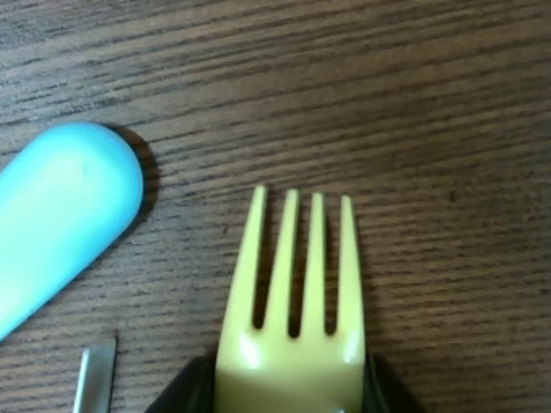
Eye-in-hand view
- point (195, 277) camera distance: 98 mm
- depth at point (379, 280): 97 mm
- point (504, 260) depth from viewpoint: 96 mm
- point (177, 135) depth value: 96 mm
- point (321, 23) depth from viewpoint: 92 mm
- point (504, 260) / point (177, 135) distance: 64 mm
